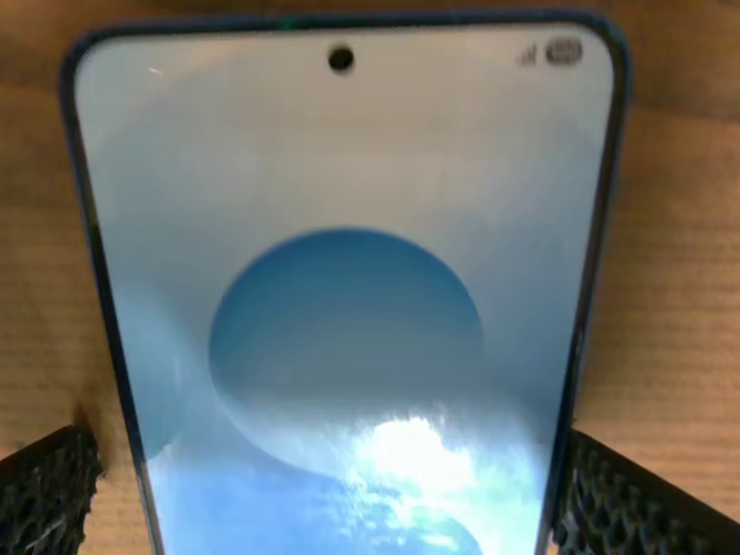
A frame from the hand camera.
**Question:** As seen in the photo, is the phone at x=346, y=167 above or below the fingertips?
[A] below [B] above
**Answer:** [B]

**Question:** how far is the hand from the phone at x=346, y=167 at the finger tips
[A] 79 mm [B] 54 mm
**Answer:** [B]

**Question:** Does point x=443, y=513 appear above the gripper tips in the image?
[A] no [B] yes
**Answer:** [A]

